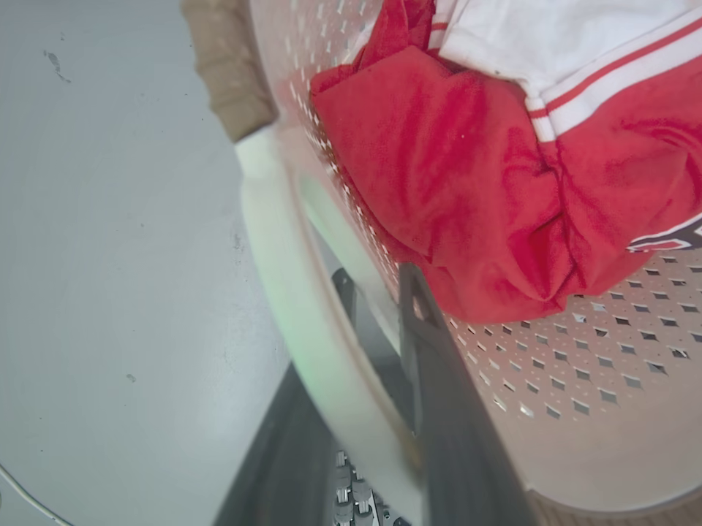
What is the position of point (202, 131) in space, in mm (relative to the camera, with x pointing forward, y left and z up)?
(457, 184, 164)

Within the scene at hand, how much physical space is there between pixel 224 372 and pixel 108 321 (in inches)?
6.41

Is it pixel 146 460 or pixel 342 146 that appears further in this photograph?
pixel 146 460

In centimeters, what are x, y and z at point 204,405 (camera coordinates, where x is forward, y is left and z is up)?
(52.3, 20.3, -19.9)

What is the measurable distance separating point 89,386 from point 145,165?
1.008 ft

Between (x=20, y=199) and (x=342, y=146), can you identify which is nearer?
(x=342, y=146)

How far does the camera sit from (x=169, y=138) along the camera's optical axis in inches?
17.94

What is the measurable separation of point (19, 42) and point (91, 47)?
80mm

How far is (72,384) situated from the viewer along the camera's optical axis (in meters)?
0.51

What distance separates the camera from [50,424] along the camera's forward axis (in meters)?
0.52

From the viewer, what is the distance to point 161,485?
21.49 inches

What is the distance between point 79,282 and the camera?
1.583ft

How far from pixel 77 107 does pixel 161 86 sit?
0.334 ft

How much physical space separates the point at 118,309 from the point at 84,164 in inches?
7.32

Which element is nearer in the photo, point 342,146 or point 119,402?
point 342,146

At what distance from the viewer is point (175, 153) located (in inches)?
18.09

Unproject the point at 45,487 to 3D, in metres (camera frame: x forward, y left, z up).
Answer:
(0.535, 0.436, -0.322)

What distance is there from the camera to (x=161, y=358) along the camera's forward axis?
50.7 cm

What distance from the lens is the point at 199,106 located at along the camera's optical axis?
1.475ft

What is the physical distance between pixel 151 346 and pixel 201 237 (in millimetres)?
165

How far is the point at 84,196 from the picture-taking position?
1.515ft
